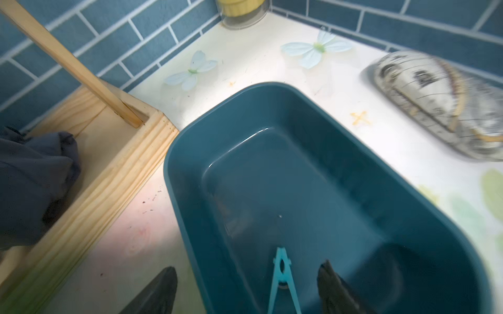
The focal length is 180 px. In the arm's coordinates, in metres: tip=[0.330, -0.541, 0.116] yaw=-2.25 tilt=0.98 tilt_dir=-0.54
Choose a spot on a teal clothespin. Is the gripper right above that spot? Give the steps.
Teal clothespin: at (283, 277)
Where the gripper would land: (264, 268)
Offset right in the picture ≈ 0.018 m
Offset up in the picture ≈ -0.006 m
Picture right, in the arm's axes = (cos(yaw), sin(yaw)) = (cos(-2.25), sin(-2.25)) = (-0.628, -0.778)
Picture up, in the arm's axes = (-sin(yaw), cos(yaw)) = (0.778, -0.628)
Move = offset right · picture right + offset up · picture up = 0.018 · (-0.628, -0.778) + (-0.006) · (0.778, -0.628) = (-0.016, -0.010) m
New position = tip + move = (0.330, -0.541) + (-0.016, -0.010) = (0.314, -0.551) m
Distance to move = √((-0.016)² + (-0.010)²) = 0.019 m
Lined up (within 0.02 m)? 0.019 < 0.02, so yes
